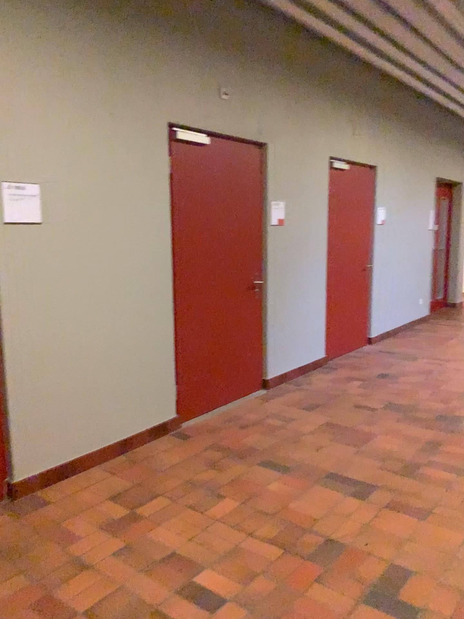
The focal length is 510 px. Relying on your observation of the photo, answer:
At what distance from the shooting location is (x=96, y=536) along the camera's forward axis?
8.00 feet

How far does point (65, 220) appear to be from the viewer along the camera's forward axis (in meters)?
2.95

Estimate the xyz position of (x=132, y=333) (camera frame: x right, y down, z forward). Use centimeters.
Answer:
(-66, 21, 344)

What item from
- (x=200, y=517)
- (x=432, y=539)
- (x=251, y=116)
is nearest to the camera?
(x=432, y=539)

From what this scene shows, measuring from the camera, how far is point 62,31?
284cm

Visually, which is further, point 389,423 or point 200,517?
point 389,423

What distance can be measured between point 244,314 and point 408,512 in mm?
2276

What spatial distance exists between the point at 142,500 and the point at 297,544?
0.88m

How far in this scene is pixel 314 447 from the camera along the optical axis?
3426 millimetres

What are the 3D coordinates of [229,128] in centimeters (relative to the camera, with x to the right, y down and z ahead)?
(-1, -138, 407)

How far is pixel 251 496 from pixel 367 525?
0.63 metres

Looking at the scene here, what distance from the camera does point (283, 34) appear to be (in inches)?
179

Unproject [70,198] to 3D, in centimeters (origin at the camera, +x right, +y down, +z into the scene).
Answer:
(-93, -60, 296)

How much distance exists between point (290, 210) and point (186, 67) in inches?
66.9

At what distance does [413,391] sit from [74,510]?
3071mm

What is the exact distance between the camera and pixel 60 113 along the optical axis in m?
2.87

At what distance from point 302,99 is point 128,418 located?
3326 millimetres

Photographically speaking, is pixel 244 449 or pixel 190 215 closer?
pixel 244 449

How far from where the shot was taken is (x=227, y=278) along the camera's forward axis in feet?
14.0

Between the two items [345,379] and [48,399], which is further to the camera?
[345,379]

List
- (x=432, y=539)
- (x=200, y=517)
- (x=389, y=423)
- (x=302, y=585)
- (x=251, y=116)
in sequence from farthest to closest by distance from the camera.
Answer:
(x=251, y=116) > (x=389, y=423) > (x=200, y=517) > (x=432, y=539) > (x=302, y=585)

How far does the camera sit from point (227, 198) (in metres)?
4.17

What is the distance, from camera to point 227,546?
7.73 feet
